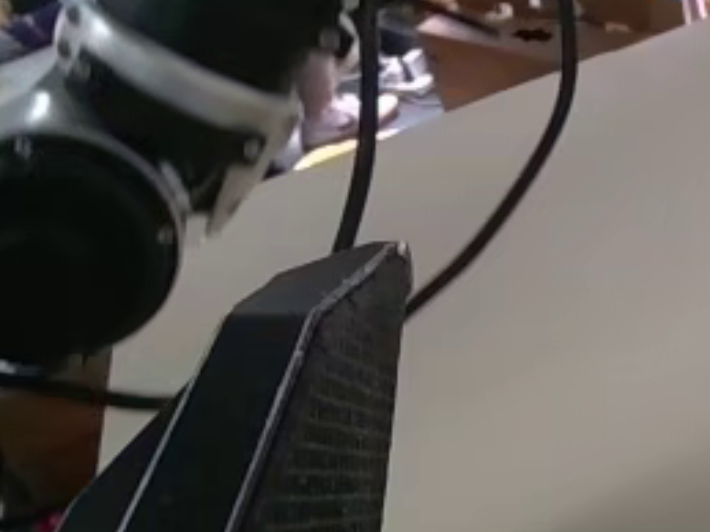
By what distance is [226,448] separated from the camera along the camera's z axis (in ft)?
0.218

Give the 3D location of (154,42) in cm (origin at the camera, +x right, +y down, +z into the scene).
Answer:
(-4.9, -5.6, 28.0)

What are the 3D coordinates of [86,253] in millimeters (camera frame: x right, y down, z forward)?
(-65, -3, 284)

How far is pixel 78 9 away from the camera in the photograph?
288mm

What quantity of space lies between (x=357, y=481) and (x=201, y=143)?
214 mm

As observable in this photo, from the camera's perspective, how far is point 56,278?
28.6 centimetres

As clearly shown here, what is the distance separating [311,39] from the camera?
28.6cm

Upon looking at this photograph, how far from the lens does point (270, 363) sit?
0.072m

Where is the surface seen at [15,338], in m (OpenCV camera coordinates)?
(-0.086, 0.018, 0.296)

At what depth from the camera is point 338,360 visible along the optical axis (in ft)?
0.263

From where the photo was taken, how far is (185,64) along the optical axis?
0.280 m

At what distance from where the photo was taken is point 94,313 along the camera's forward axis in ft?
0.958

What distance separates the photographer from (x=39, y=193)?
277mm

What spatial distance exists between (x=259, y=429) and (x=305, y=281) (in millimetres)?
22
